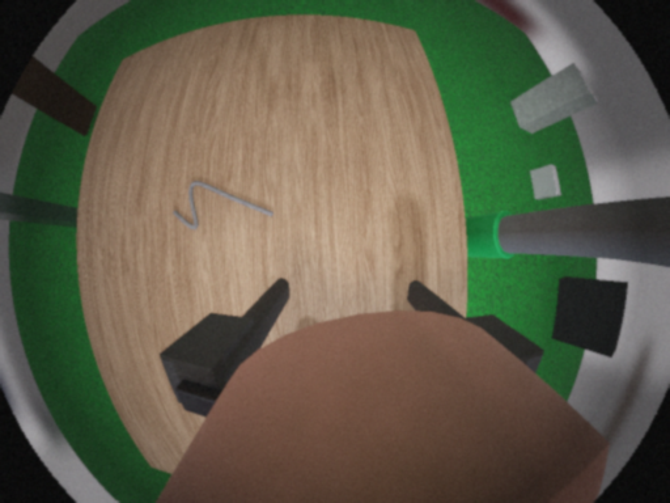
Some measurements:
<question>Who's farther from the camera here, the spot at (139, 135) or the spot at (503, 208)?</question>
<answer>The spot at (503, 208).</answer>
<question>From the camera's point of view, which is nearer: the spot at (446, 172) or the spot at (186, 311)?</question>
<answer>The spot at (186, 311).</answer>
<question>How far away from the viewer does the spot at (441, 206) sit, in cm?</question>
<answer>32.8 cm.</answer>
